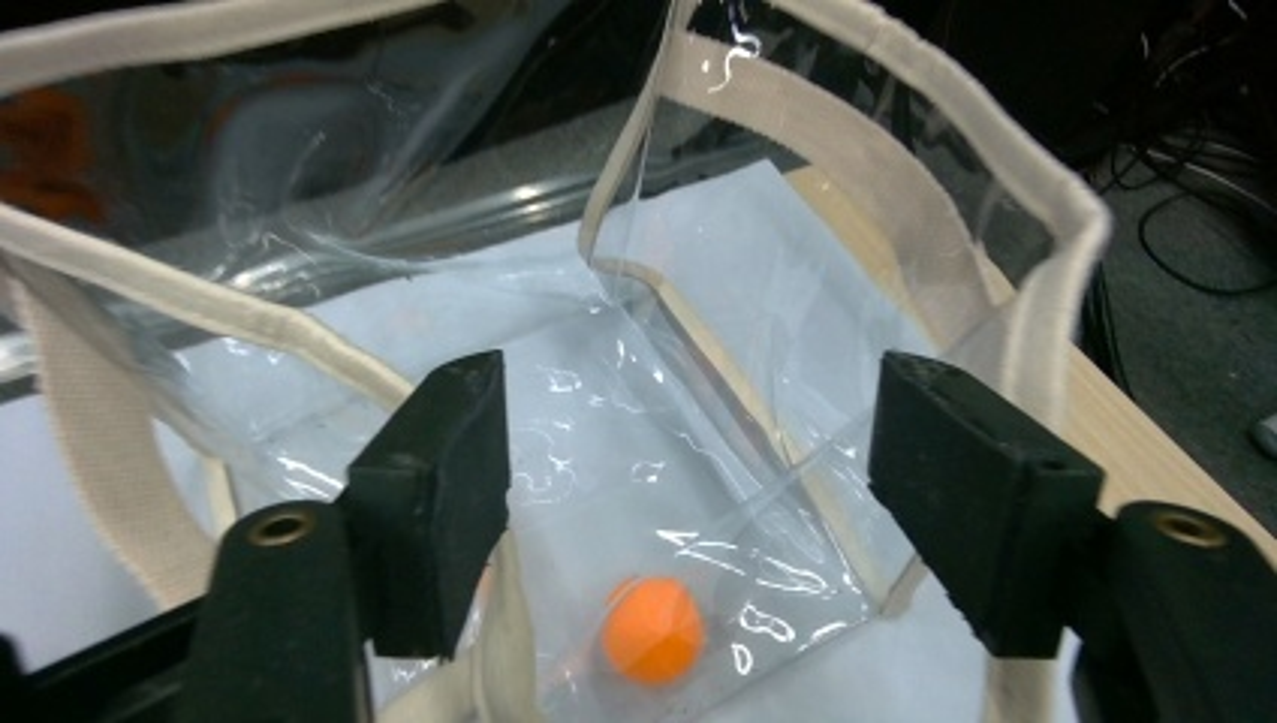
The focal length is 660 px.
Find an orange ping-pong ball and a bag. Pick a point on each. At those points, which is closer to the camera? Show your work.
Orange ping-pong ball: at (655, 628), depth ~ 24.3 cm
Bag: at (293, 170), depth ~ 20.8 cm
Depths: 20.8 < 24.3
Closer to the camera: bag
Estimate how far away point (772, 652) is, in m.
0.27
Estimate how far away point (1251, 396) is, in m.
1.11
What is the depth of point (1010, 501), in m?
0.07
